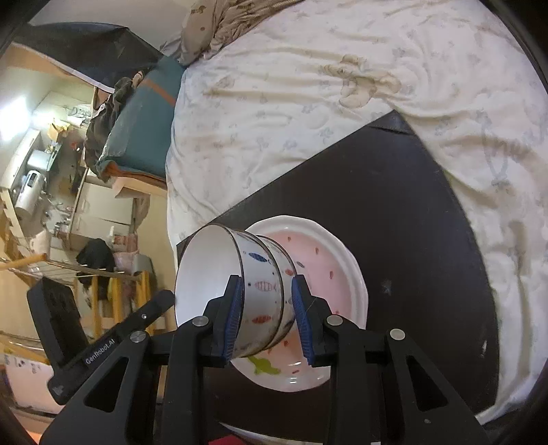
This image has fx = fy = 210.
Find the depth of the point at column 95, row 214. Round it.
188 centimetres
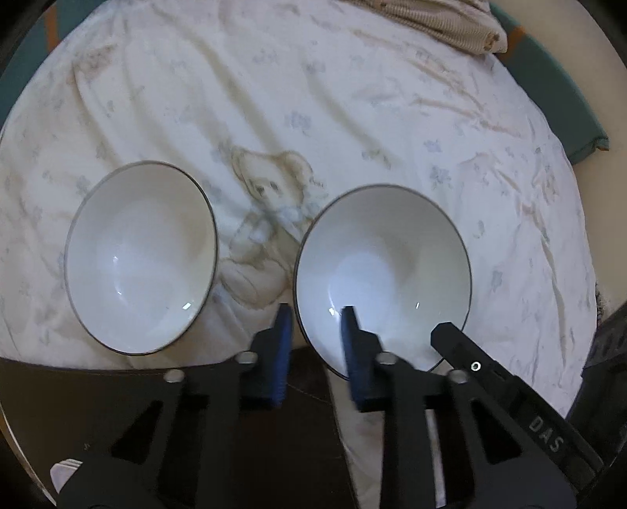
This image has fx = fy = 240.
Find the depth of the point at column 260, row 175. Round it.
18 centimetres
